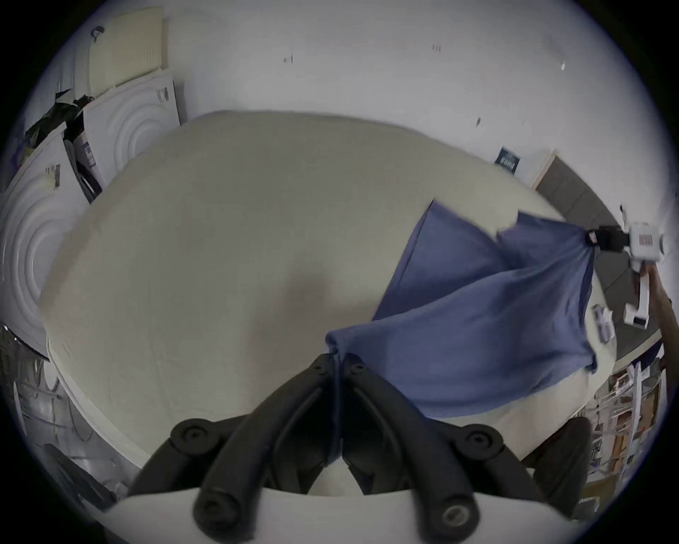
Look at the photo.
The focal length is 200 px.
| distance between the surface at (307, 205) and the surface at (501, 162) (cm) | 126.8 |
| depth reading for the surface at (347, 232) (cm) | 29.2 |
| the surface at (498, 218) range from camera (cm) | 41.0 |
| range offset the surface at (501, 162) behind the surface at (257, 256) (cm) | 57.1 |
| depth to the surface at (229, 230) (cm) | 26.5 |
